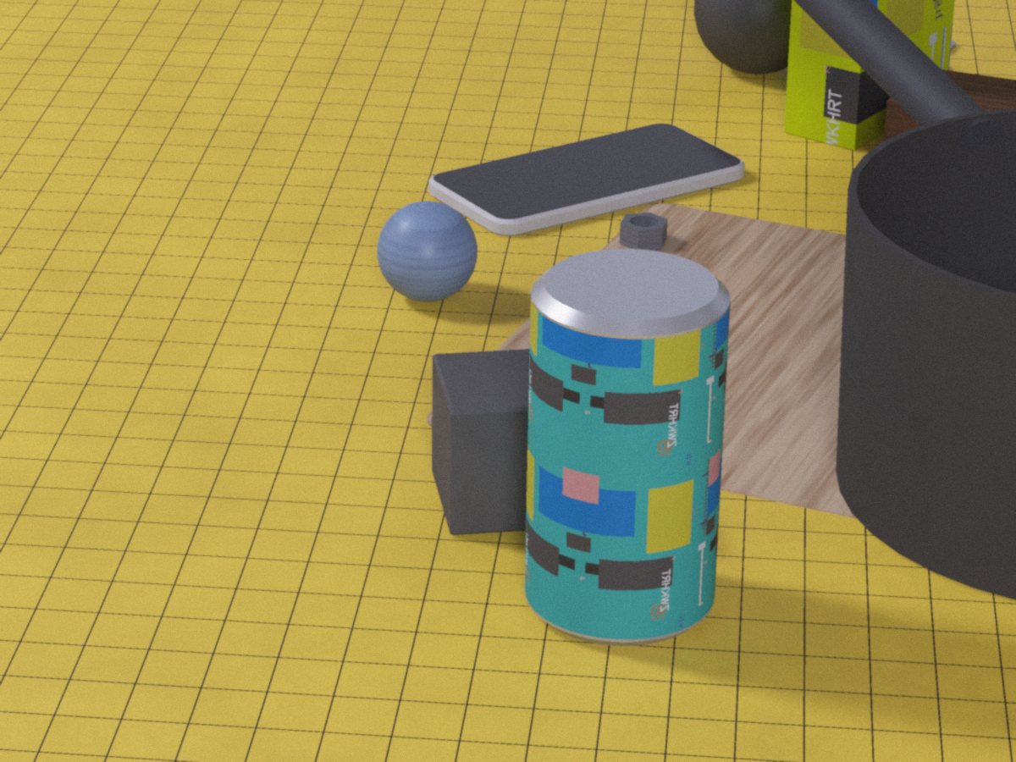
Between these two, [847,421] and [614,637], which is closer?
[614,637]

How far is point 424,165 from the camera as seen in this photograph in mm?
1397

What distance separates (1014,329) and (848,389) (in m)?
0.102

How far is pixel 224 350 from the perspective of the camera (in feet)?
3.966

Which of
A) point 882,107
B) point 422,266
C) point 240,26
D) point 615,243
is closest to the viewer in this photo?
point 422,266

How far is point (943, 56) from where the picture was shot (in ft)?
4.838

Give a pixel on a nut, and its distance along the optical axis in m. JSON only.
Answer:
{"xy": [643, 231], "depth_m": 1.302}

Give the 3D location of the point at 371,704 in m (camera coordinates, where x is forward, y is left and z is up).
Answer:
(0.965, 0.045, -0.106)

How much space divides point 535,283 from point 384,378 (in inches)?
8.54

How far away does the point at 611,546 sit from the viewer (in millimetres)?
980

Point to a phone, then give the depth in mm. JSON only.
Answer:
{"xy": [585, 179], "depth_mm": 1363}

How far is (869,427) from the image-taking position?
3.481ft

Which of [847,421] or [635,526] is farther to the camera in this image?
[847,421]

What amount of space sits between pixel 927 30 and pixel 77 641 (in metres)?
0.631

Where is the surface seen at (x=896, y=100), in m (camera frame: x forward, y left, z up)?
(1.177, -0.155, 0.112)

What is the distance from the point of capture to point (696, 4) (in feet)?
4.930

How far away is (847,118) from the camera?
1.418 metres

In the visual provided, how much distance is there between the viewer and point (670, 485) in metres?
0.973

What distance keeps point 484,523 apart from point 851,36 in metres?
0.276
